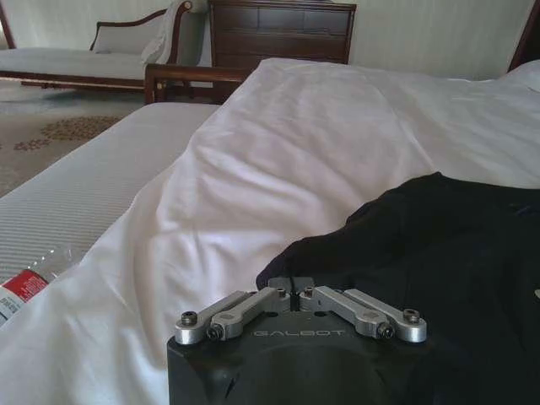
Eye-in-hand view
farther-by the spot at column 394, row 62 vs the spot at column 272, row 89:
2.18 m
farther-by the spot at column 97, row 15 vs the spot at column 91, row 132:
0.77 m
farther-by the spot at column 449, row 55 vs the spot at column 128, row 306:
2.85 m
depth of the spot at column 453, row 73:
3.17 m
